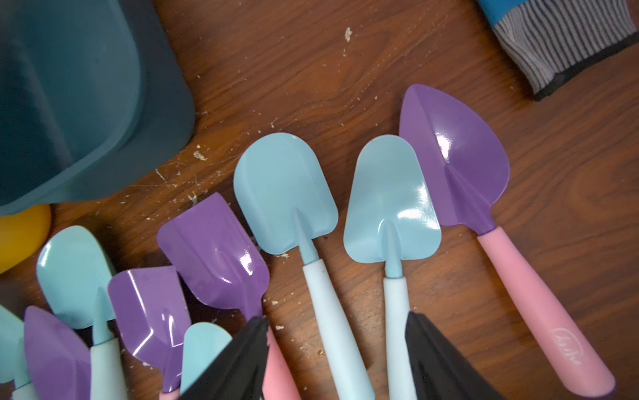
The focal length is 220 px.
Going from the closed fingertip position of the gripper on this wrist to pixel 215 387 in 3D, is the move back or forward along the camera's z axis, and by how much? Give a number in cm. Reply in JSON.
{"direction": "back", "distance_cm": 3.3}

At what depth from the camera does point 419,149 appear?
0.18m

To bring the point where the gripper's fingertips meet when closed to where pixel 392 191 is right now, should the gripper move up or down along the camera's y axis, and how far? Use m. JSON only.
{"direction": "up", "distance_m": 0.057}

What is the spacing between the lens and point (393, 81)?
19.3 cm

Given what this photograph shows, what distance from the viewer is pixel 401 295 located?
0.554 feet

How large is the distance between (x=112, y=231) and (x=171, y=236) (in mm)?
89

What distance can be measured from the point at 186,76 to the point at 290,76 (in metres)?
0.10

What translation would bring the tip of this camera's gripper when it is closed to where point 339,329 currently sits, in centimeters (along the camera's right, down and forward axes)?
(0.4, 3.7, 7.0)

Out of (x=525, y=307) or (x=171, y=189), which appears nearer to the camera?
(x=525, y=307)

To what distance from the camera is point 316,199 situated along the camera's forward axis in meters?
0.19

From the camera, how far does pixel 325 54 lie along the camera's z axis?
0.655 ft

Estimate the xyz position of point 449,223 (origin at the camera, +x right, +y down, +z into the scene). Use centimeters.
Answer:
(9.9, 1.7, 18.2)

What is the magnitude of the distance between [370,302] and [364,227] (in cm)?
6.1

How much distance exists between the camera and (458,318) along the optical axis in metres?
0.18

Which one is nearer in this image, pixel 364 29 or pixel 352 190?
pixel 352 190

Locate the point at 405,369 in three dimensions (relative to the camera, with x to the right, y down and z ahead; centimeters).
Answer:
(5.5, 11.3, 16.0)

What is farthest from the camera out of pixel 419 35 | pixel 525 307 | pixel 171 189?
pixel 171 189

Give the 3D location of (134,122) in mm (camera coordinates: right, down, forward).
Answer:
(-118, -45, 136)

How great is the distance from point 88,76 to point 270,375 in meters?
0.31

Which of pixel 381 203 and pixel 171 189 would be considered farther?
pixel 171 189

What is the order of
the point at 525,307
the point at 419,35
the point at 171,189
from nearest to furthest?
the point at 525,307
the point at 419,35
the point at 171,189

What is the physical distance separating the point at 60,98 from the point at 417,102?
0.34 metres

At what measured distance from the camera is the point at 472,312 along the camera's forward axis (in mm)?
178

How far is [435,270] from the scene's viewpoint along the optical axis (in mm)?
183

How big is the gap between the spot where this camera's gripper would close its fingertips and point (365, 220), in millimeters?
94

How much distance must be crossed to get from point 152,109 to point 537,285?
0.28 metres

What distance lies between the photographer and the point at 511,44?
0.565 feet
